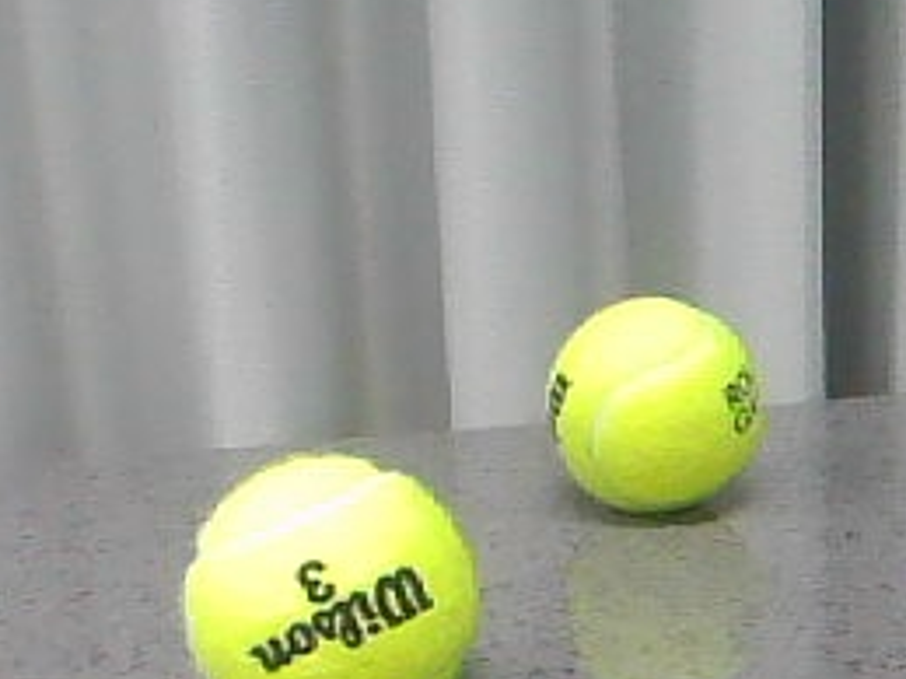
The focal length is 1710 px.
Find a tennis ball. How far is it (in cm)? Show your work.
Position in the image: (334, 575)
Edges: (183, 602), (477, 602)
Span in the image = 477 - 183 = 294 px
Real span ~ 6.7 cm
Distance = focal length * real span / span in the image = 1710 * 6.7 / 294 = 39.0 cm
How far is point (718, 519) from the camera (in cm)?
54.1
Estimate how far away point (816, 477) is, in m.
0.58
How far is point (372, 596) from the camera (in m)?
0.37
